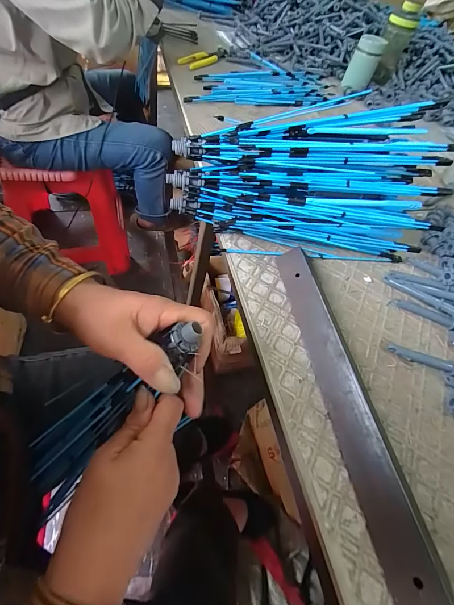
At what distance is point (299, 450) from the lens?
0.993 feet

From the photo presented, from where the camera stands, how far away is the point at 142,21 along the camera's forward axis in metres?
0.513

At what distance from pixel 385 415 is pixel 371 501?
7.6cm

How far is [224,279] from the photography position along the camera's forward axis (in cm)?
111.3

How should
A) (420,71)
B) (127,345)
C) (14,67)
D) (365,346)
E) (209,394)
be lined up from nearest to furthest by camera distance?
(127,345)
(365,346)
(14,67)
(420,71)
(209,394)

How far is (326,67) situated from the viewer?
2.492 ft

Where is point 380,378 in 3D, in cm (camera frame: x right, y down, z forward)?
(15.4, 6.7, 35.4)

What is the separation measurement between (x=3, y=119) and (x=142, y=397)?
779 millimetres

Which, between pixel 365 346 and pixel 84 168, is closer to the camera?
pixel 365 346

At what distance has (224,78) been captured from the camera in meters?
0.638

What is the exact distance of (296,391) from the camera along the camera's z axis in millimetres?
328

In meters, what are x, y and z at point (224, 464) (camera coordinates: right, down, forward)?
(-0.018, 0.418, 0.978)

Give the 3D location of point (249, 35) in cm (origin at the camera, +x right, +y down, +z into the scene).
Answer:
(6.2, -78.7, 78.9)

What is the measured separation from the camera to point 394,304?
406 mm

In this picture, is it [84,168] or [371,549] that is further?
[84,168]

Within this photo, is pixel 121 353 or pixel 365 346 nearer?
pixel 121 353

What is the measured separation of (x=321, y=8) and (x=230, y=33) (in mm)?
274

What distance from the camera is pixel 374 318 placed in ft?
1.286

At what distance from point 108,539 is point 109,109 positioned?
109.8 cm

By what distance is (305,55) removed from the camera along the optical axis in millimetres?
766

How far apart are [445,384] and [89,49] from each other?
74.9 cm

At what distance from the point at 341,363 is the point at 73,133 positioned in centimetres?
80.0

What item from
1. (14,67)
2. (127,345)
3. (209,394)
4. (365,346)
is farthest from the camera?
(209,394)
